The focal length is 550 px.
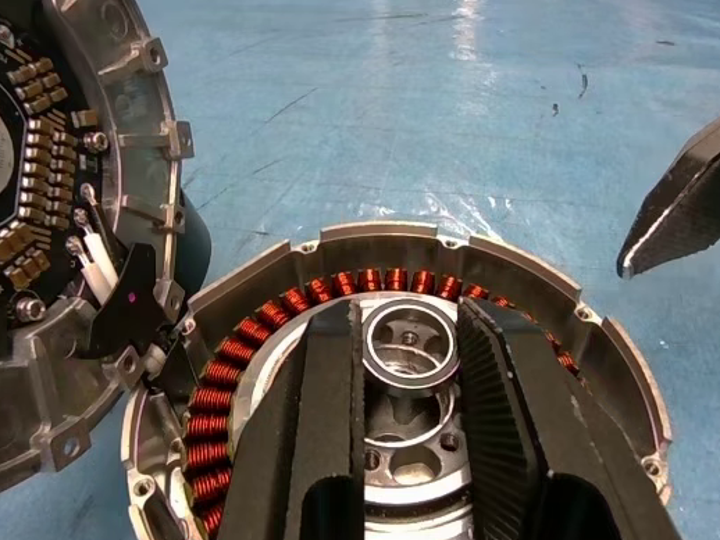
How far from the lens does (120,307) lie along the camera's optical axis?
0.310 feet

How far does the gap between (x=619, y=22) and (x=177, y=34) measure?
0.878 ft

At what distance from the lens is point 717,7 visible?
13.68 inches

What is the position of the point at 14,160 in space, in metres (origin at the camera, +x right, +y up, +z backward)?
(-0.052, 0.017, -0.082)

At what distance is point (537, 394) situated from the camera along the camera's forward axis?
0.229 feet

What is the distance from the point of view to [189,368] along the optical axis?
11.3cm

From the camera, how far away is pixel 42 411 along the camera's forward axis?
81 millimetres

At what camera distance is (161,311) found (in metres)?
0.106

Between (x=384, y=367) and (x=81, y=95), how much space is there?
72 millimetres

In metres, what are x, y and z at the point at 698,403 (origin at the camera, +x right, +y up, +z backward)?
(0.084, -0.033, -0.133)

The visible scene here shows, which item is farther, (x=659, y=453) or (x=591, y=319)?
(x=591, y=319)

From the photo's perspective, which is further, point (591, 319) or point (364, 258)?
point (364, 258)

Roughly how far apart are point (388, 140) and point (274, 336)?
0.452ft

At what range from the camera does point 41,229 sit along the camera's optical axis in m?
0.087

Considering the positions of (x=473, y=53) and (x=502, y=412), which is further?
(x=473, y=53)

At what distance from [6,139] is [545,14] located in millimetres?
344

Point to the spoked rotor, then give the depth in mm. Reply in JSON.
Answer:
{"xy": [407, 457], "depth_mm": 91}

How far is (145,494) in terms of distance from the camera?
0.285ft
